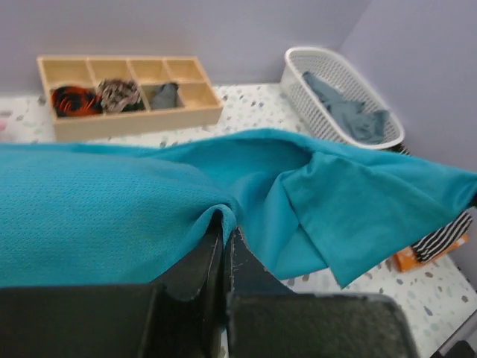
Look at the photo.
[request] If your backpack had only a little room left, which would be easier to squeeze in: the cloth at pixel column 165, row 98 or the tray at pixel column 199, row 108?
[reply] the cloth
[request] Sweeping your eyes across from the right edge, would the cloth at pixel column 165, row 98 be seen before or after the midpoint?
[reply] after
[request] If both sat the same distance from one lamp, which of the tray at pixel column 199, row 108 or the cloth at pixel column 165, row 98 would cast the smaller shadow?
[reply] the cloth
